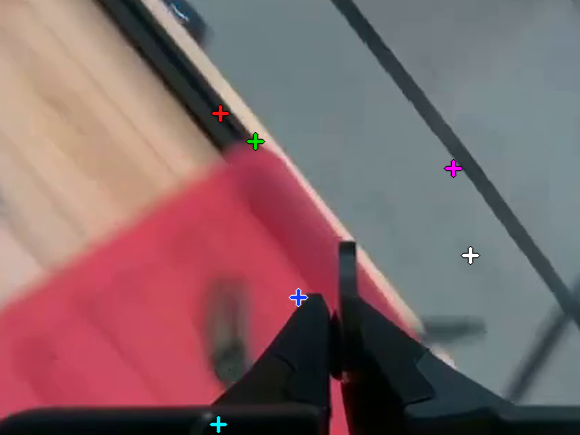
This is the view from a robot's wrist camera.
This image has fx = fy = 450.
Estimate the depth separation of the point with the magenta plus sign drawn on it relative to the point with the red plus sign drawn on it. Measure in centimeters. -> 120.3 cm
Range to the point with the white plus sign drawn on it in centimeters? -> 145.3 cm
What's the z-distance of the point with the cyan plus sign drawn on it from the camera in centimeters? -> 3.5 cm
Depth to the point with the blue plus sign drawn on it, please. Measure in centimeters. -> 31.3 cm
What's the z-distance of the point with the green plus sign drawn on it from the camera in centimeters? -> 31.2 cm
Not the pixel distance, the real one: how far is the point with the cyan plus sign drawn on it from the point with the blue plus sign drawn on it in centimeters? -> 28.2 cm
